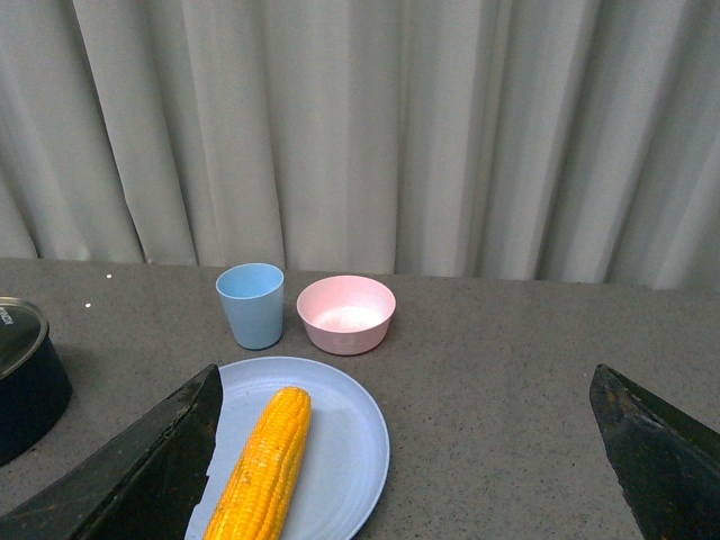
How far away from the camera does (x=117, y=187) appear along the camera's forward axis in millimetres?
664

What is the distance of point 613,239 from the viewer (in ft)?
2.146

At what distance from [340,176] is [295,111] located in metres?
0.101

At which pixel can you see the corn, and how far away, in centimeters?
(260, 466), 34.1 centimeters

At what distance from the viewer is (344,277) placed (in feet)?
1.958

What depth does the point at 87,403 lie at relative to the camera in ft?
1.539

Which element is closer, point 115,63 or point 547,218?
point 115,63

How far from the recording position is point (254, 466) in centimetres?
34.1

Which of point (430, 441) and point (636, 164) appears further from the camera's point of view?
point (636, 164)

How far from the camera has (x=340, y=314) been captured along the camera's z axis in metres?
0.591

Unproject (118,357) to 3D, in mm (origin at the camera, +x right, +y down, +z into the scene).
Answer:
(-289, 98, 531)

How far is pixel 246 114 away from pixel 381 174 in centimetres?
19.4

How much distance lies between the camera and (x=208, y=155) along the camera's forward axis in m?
0.602

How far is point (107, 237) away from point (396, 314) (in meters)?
0.474

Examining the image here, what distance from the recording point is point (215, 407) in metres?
0.093

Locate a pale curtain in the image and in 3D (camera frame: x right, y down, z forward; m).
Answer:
[372,125], at (0.016, -0.194, 0.580)

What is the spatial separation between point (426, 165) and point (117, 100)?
40.9cm

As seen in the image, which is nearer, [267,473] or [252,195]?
[267,473]

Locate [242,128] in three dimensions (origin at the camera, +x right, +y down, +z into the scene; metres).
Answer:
(-0.154, -0.191, 0.582)
